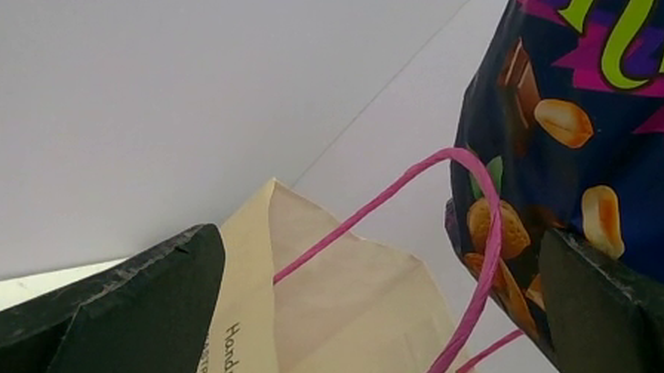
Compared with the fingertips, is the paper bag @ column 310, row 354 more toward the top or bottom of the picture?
Bottom
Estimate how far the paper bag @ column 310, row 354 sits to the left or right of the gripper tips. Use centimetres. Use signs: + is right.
-4.5
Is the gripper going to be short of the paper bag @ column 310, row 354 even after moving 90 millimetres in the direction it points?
No
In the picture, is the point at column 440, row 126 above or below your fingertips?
Above
